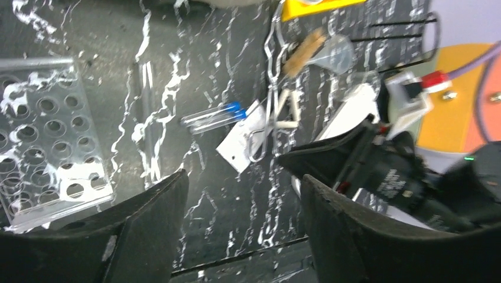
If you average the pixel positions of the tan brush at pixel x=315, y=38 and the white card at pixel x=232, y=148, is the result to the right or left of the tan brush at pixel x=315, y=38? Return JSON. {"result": "left"}
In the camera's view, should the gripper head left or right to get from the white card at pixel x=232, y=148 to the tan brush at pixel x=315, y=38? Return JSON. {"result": "right"}
